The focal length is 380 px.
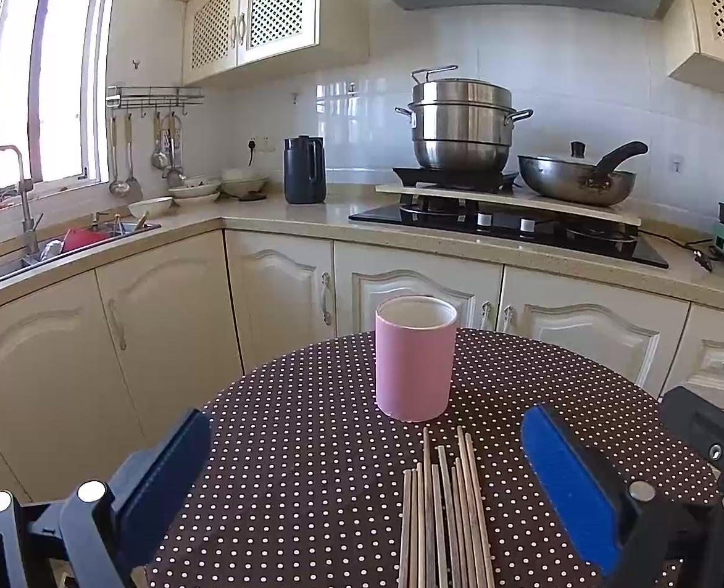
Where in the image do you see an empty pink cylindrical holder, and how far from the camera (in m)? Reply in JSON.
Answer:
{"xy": [415, 358], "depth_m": 0.358}

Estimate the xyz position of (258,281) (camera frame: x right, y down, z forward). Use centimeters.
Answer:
(-30.6, -3.7, 110.4)

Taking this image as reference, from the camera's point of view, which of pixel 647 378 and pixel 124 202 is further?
pixel 124 202

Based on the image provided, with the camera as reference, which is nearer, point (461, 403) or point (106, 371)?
point (461, 403)

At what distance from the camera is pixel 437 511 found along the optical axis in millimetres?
267

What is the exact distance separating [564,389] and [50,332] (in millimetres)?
1004

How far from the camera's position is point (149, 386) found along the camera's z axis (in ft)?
3.08

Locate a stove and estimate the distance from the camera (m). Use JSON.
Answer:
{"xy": [510, 223], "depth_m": 0.849}

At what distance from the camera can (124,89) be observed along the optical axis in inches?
45.11

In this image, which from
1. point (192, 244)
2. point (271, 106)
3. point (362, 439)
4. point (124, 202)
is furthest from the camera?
point (271, 106)

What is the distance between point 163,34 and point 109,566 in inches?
72.48

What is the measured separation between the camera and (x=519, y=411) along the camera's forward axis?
15.24 inches

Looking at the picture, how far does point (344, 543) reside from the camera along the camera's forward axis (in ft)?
0.80

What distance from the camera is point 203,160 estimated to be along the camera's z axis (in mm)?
1575

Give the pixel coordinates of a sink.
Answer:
[41, 254]

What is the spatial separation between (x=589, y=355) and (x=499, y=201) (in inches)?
15.60

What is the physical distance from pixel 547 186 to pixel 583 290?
29.1cm

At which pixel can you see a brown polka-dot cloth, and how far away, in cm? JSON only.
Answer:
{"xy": [299, 445], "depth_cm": 34.9}

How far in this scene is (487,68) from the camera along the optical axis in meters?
1.08

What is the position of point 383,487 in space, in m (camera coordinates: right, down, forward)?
(0.018, 0.167, 0.299)

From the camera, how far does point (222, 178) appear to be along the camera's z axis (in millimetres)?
1532
